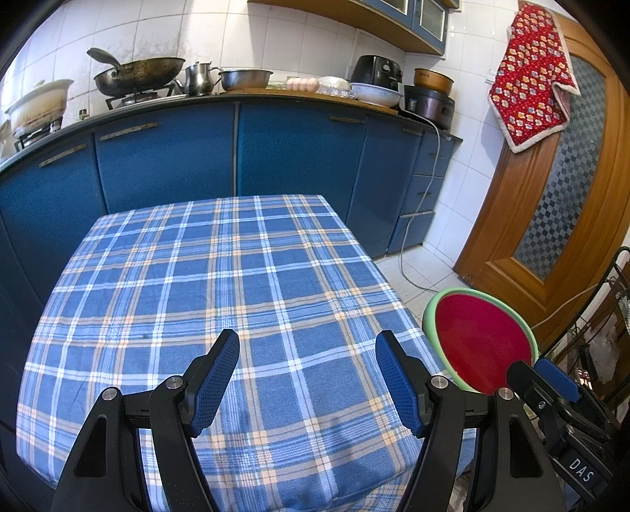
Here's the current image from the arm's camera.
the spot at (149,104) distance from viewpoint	14.7 in
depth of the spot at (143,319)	9.8 in
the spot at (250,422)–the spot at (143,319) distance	7.3 in
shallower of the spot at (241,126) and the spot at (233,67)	The spot at (241,126)
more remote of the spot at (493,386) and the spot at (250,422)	The spot at (493,386)
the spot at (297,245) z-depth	15.8 in
